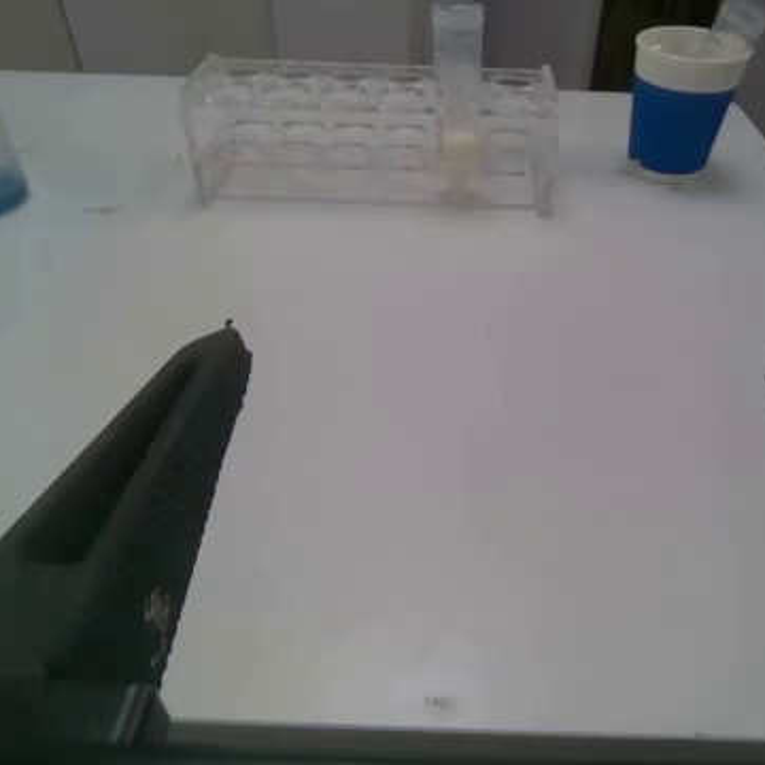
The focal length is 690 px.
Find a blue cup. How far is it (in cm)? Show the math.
Position in the image: (685, 83)
Endpoints: (634, 98), (727, 104)
Span in pixels = √((727 − 634)² + (104 − 98)²) = 93 px
Real span ≈ 6.3 cm
Distance = focal length × real span / span in pixels = 690 × 6.3 / 93 = 46.7 cm
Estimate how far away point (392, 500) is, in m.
0.282
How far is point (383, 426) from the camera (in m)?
0.313
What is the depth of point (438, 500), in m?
0.282
